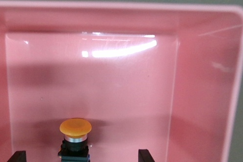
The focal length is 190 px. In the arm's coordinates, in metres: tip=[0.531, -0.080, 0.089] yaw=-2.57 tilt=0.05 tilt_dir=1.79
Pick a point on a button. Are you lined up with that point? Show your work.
Button: pixel (74, 149)
Spot straight below the gripper: (87, 120)
Gap right in the picture ~ -0.015 m
Gap up in the picture ~ -0.029 m
Picture right, in the arm's axes = (cos(yaw), sin(yaw)) = (cos(-2.57), sin(-2.57)) = (-0.841, -0.541)
Picture up, in the arm's axes = (-sin(yaw), cos(yaw)) = (0.541, -0.841)
Move = gap right * picture right + gap up * picture up = -0.015 * (-0.841, -0.541) + (-0.029) * (0.541, -0.841) = (-0.003, 0.033) m
New position = tip + move = (0.531, -0.080) + (-0.003, 0.033) = (0.528, -0.047) m
Distance to move = sqrt((-0.003)**2 + 0.033**2) = 0.033 m
Lined up (within 0.02 m)? 0.033 >= 0.02, so no
